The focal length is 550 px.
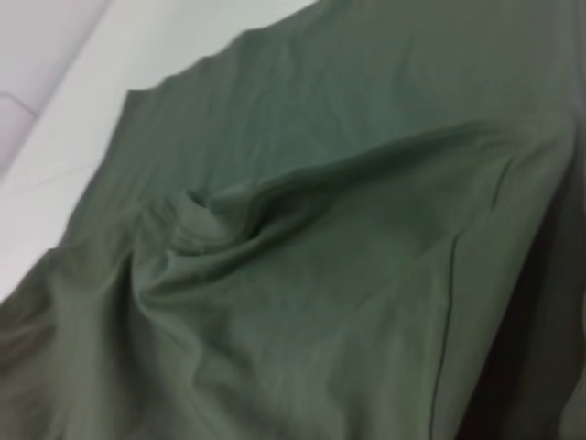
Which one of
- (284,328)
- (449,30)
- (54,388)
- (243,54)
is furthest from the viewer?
(243,54)

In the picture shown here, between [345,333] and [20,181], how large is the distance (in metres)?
0.74

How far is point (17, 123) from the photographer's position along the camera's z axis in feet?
3.20

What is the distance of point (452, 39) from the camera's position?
37.2cm

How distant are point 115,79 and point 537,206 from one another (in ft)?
2.38

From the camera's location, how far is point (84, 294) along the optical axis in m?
0.48

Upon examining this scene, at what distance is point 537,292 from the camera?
23.8 centimetres

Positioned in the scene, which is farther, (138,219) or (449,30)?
(138,219)

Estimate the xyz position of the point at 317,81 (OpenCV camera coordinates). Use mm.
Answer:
(15, -115, 455)

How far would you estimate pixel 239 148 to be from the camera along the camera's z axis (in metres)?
0.47

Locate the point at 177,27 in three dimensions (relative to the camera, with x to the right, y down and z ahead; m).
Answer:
(-0.170, -0.271, 0.782)

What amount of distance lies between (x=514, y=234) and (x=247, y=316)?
166 mm

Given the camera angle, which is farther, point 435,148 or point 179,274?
point 179,274

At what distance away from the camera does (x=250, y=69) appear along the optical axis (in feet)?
1.80

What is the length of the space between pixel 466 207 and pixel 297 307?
0.11 metres

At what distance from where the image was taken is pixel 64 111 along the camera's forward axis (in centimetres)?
92.2

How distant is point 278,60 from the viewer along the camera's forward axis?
519mm

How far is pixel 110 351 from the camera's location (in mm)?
409

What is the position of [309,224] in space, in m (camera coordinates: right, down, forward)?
(0.007, 0.001, 0.356)

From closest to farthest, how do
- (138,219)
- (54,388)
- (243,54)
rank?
(54,388) → (138,219) → (243,54)

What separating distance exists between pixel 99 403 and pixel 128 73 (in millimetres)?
557

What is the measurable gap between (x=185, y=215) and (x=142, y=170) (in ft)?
0.47
